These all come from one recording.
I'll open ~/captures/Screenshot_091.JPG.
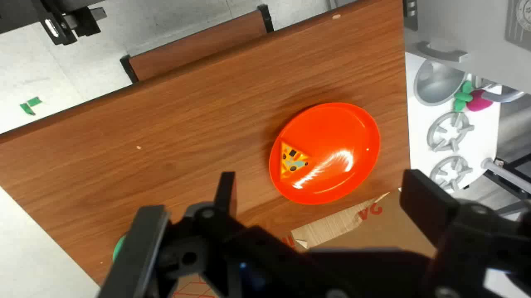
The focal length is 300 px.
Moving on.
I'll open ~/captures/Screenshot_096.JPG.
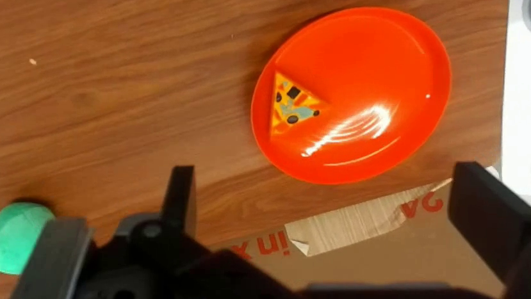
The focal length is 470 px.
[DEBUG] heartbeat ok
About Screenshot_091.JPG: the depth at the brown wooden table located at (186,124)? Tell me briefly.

Approximately 42.9cm.

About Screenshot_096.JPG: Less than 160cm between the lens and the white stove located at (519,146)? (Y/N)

Y

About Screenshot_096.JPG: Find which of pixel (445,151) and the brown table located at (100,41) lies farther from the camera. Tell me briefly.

It's pixel (445,151).

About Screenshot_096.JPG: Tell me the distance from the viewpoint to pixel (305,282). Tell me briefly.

Pixel (305,282) sits about 55.5cm away.

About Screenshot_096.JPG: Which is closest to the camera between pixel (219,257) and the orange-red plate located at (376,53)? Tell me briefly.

Pixel (219,257) is in front.

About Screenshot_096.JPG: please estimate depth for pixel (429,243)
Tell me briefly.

Maybe 56.2cm.

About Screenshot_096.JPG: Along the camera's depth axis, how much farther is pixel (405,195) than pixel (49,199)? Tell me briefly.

Roughly 10.1cm farther from the camera.

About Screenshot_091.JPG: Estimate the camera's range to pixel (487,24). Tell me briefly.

The depth is 51.5cm.

